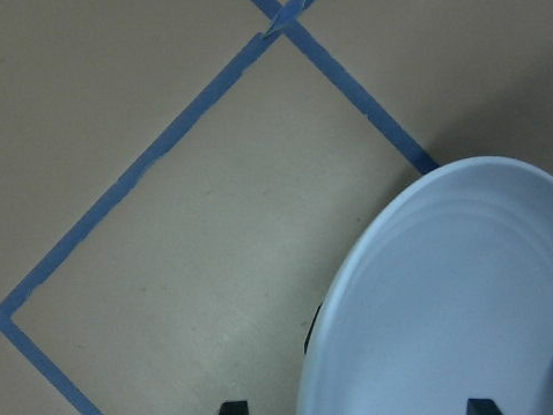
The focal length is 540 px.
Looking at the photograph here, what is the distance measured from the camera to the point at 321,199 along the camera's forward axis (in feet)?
0.957

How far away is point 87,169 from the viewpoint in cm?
31.2

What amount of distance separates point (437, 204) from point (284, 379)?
14.8 cm

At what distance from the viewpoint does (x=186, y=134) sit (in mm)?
303

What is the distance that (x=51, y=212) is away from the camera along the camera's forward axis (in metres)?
0.316

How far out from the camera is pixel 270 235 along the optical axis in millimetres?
297

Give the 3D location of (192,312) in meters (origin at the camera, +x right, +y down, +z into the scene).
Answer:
(-0.047, 0.059, 0.304)

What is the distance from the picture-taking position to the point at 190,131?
30.2 centimetres

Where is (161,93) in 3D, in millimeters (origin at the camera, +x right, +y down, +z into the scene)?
(-63, -63, 304)

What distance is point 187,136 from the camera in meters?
0.303

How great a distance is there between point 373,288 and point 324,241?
98 mm

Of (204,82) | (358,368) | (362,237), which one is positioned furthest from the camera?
(204,82)

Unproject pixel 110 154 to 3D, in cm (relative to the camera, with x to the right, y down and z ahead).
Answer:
(-9.3, -3.0, 31.0)

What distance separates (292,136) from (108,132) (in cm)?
10.3

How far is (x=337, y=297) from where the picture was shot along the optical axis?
158 millimetres

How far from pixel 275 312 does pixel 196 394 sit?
2.63 inches

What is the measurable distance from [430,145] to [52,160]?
21.1 centimetres

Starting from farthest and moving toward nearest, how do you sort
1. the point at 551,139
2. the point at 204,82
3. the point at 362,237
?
the point at 204,82
the point at 551,139
the point at 362,237

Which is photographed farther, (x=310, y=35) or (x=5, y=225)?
(x=5, y=225)

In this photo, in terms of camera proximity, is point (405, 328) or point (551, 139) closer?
point (405, 328)

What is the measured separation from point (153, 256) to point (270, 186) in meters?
0.077

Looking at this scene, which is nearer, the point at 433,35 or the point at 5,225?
the point at 433,35

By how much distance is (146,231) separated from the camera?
1.008ft
